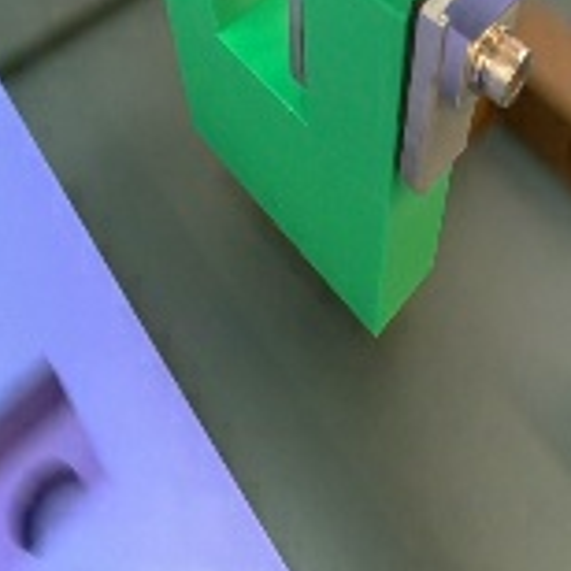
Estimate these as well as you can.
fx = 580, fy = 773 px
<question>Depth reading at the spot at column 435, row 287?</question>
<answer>Close to 8.9 inches.</answer>
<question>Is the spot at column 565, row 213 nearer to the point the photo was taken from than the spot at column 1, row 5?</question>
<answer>Yes</answer>
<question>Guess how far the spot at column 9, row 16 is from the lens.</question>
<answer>The spot at column 9, row 16 sits about 11.4 inches away.</answer>
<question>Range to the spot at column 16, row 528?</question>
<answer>6.7 inches from the camera.</answer>
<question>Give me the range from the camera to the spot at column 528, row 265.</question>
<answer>The spot at column 528, row 265 sits about 8.9 inches away.</answer>
